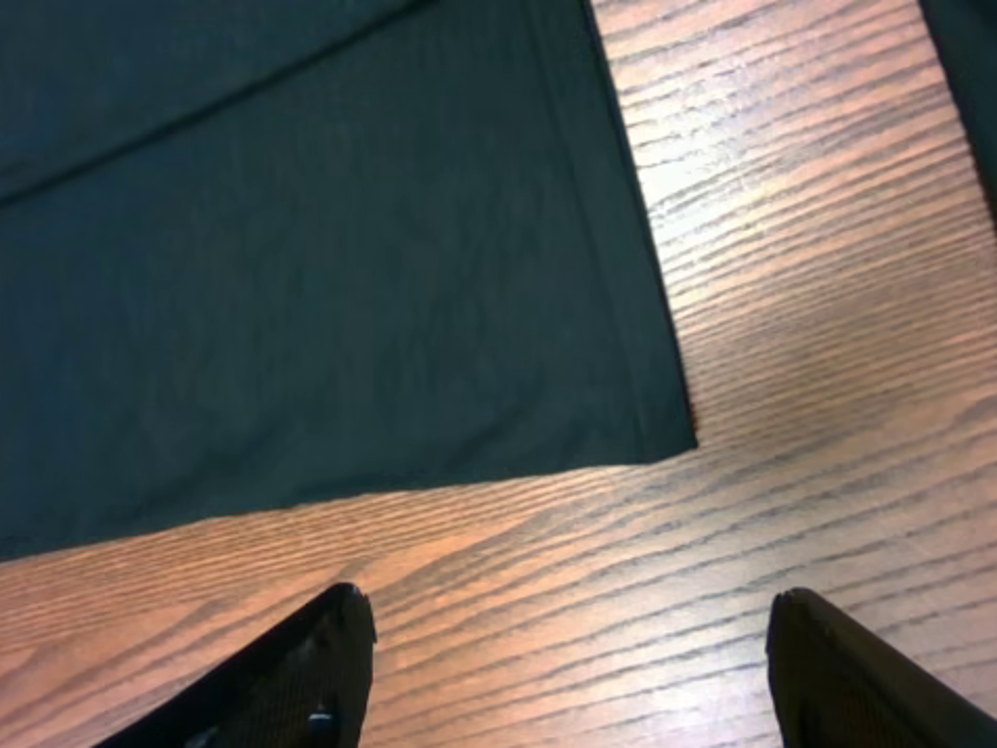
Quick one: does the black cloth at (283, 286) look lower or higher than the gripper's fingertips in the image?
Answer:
The black cloth at (283, 286) is higher in the image.
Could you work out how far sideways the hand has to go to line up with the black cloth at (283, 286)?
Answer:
Something like 10.9 centimetres left.
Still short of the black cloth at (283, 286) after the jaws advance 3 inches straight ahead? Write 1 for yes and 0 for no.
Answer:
1
